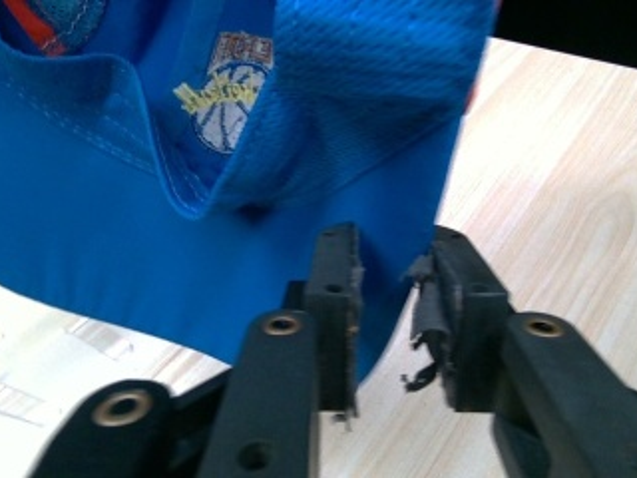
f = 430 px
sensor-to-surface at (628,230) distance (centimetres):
25.7
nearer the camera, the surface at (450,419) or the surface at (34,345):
surface at (450,419)
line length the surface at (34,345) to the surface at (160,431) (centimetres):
25.3
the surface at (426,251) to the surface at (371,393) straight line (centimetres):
14.3
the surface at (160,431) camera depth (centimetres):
5.8
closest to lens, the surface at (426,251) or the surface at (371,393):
surface at (426,251)
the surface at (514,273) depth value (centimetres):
25.0
